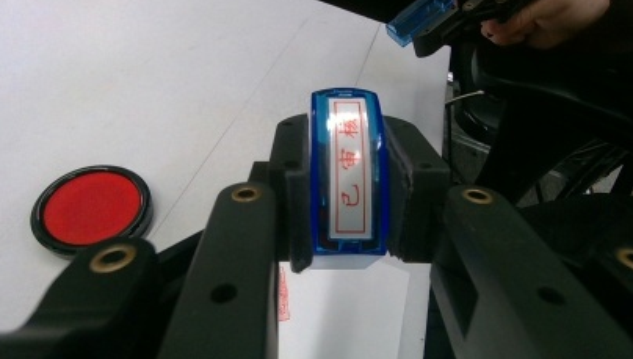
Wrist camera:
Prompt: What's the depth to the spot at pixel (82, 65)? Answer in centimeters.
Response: roughly 31.4 centimeters

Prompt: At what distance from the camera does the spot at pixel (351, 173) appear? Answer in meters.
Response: roughly 0.098 meters

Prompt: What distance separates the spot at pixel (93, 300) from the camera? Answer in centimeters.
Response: roughly 5.1 centimeters

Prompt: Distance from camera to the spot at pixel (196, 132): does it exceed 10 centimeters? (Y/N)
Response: Y

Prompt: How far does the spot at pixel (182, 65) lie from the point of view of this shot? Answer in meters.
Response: roughly 0.341 meters

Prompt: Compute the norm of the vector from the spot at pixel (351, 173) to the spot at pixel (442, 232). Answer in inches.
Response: roughly 1.2 inches

